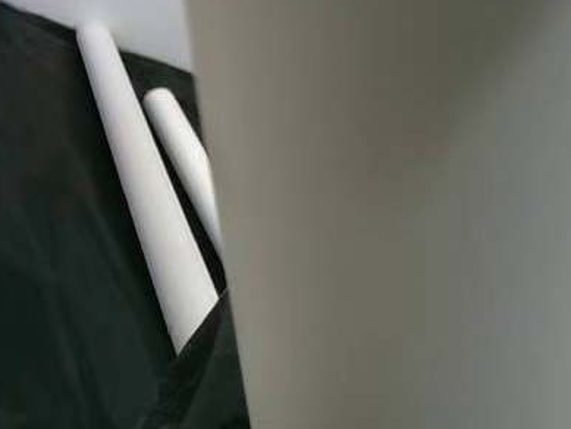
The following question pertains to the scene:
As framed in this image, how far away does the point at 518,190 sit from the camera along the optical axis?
0.046m

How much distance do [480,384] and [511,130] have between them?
0.024m

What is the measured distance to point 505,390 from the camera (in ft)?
0.172

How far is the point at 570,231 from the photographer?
0.152 ft

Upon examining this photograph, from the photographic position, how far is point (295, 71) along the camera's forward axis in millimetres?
48

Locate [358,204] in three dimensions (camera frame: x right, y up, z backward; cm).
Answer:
(0.6, 0.1, -5.0)

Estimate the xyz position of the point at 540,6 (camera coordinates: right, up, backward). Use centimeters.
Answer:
(1.9, 1.6, -4.2)

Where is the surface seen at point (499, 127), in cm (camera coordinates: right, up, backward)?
(1.7, 0.7, -4.5)

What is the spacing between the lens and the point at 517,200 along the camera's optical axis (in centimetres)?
4.6

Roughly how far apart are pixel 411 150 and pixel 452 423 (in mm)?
27

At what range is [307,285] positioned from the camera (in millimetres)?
54

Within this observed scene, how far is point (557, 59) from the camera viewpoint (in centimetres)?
4.2

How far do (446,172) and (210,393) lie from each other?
1.54 inches

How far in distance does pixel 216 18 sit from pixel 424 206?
0.079 ft

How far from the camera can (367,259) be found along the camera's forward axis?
0.051 metres

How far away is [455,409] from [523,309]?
1.2 cm

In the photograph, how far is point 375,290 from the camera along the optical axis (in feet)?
0.170
